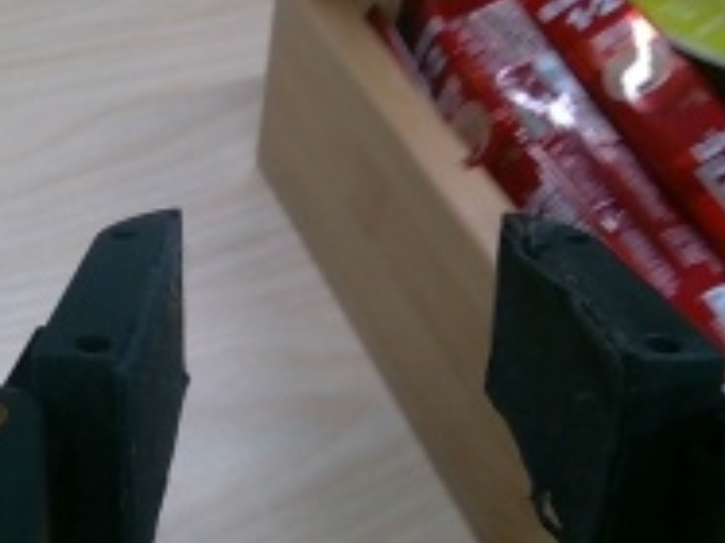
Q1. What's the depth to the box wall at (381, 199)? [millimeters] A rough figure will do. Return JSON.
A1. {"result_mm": 208}

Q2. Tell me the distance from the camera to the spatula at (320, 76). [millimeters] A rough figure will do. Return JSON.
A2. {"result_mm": null}

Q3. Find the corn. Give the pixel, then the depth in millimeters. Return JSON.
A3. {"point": null, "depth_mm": null}

